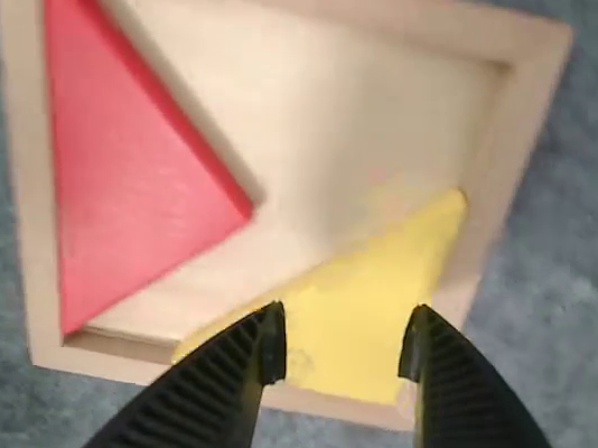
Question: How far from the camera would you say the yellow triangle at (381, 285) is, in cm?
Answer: 14.5 cm, roughly.

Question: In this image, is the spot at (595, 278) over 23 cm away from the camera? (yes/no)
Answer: No.

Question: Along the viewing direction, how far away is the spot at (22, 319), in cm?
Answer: It's roughly 16.1 cm from the lens.

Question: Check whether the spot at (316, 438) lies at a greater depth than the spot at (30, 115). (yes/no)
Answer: Yes.

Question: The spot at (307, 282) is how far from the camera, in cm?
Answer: Maybe 14.6 cm.

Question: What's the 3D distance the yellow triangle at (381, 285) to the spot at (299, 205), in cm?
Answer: I get 3.4 cm.

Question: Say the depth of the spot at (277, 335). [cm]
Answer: Its depth is about 11.6 cm.

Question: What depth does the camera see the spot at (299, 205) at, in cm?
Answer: Depth: 13.6 cm.

